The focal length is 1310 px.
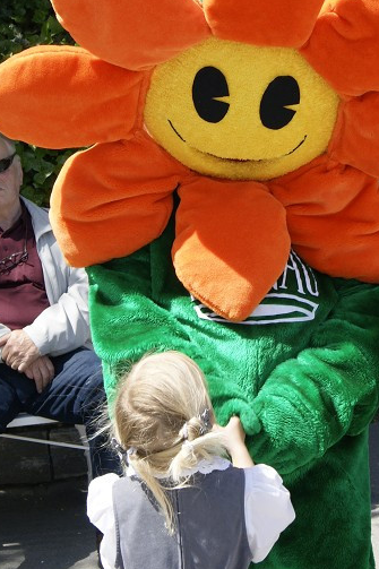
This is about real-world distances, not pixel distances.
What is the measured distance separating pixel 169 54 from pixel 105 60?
15 centimetres

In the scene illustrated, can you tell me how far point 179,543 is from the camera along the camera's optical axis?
260 centimetres

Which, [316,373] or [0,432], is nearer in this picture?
[316,373]

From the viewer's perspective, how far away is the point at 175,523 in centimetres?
258

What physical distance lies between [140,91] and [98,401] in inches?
86.8

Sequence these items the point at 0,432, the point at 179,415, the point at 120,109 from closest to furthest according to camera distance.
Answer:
the point at 179,415, the point at 120,109, the point at 0,432

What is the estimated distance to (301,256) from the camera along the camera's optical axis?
3.08 meters

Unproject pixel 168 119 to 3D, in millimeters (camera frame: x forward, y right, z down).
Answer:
(2962, -49, -375)

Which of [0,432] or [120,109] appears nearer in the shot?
[120,109]

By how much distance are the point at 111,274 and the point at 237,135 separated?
45 centimetres

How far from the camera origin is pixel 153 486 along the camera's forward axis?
254 centimetres

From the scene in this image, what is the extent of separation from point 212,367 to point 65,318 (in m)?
2.20

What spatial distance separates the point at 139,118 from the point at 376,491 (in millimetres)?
3121

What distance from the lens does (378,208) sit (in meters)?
3.03

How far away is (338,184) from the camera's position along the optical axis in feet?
9.85

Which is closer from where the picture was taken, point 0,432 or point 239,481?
point 239,481

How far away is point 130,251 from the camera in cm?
306

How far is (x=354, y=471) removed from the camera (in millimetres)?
2990

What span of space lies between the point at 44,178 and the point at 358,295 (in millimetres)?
3137

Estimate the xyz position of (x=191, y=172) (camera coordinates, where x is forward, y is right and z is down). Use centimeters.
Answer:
(305, 1, -26)

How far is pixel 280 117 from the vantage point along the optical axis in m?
2.91

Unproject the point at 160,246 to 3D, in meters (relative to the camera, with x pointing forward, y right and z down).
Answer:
(3.06, -0.07, -0.09)

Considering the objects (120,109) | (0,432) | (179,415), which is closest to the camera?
(179,415)
